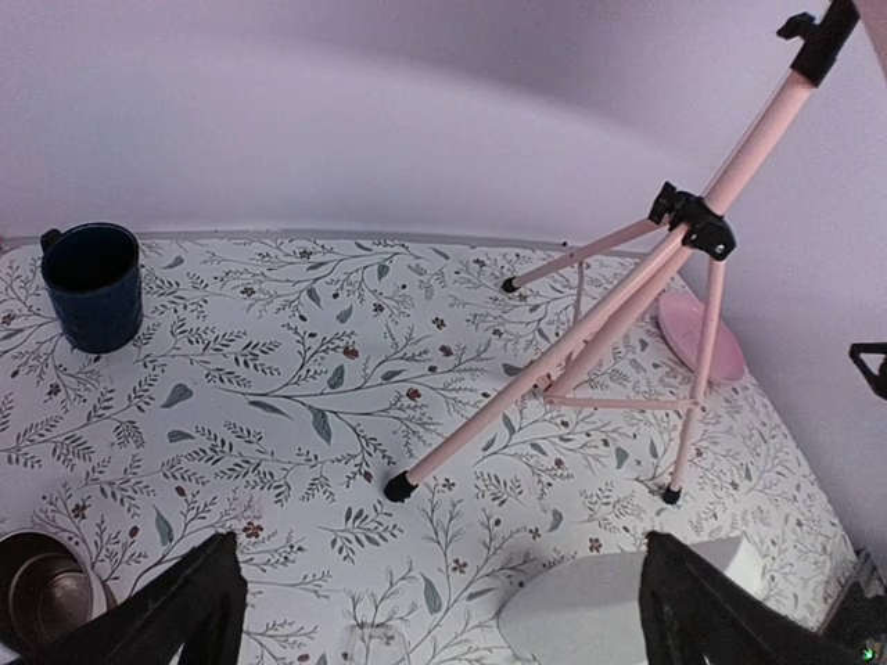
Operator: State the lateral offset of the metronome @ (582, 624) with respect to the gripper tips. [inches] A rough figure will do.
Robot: Right 4 inches
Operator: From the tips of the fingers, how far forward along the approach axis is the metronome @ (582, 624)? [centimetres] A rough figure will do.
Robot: 9 centimetres
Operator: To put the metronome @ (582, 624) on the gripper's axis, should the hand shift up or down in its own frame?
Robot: Down
